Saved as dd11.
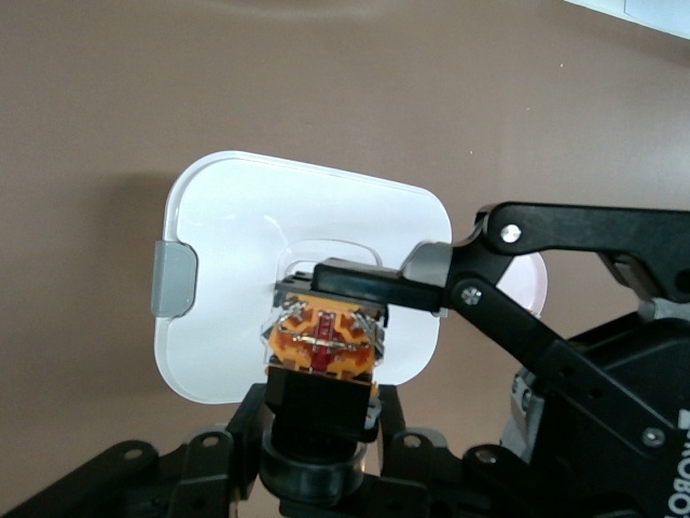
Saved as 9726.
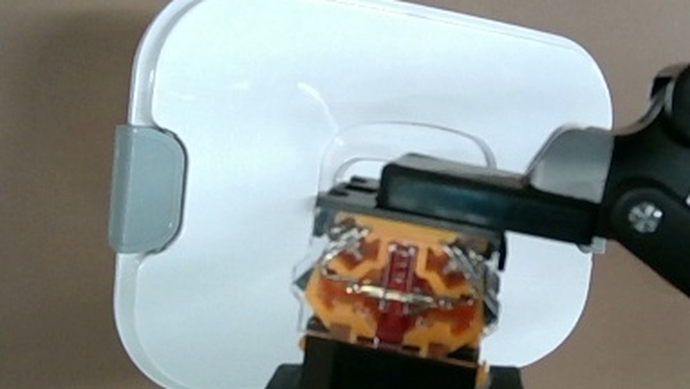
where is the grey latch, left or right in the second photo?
left
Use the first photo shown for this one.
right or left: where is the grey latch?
left
